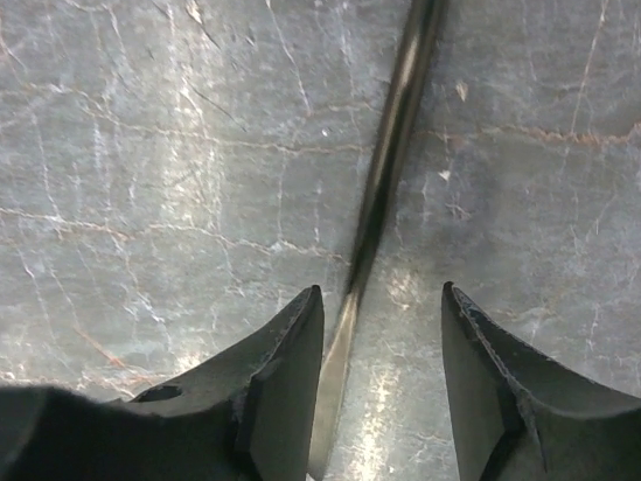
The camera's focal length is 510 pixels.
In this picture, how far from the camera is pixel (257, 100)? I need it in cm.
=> 14.2
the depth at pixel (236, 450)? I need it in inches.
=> 2.5
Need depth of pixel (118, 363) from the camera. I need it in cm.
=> 18.7
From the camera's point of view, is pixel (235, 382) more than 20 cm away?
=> No.
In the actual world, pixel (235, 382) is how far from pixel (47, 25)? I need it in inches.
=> 4.5
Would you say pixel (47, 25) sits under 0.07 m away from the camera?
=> No.
